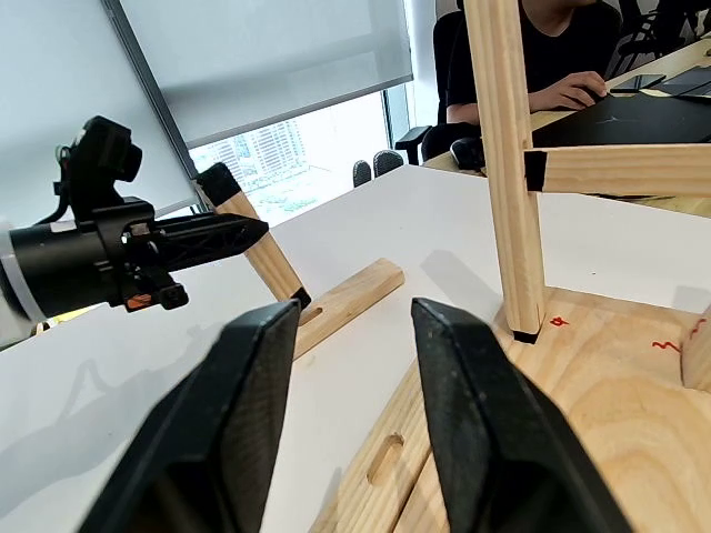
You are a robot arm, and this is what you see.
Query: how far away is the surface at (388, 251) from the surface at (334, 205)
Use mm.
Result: About 194 mm, straight-line.
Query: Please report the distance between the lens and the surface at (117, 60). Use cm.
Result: The surface at (117, 60) sits about 104.0 cm away.
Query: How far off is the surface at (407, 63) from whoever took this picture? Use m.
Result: 1.625 m.
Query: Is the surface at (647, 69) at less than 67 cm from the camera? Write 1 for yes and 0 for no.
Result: 0
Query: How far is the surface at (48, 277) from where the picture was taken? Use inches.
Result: 6.8 in or so.
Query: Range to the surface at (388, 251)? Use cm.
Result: Around 41.2 cm.
